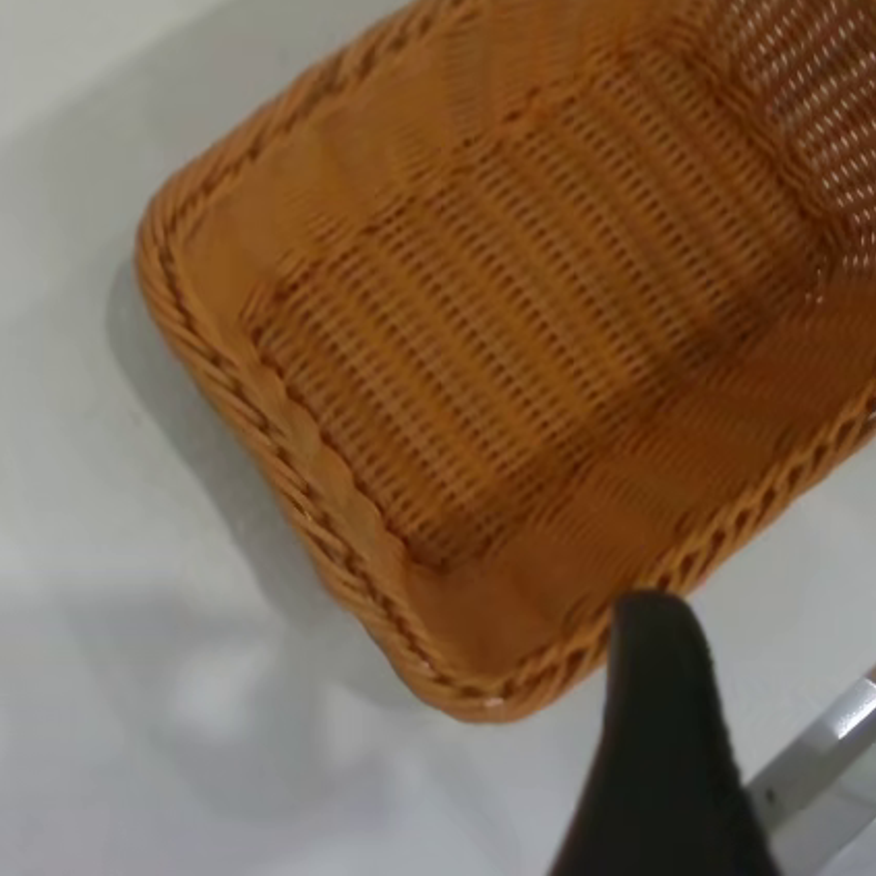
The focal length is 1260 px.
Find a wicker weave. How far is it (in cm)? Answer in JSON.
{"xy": [558, 280], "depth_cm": 49.9}
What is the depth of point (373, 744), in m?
0.466
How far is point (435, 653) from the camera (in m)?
0.383
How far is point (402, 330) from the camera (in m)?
0.480
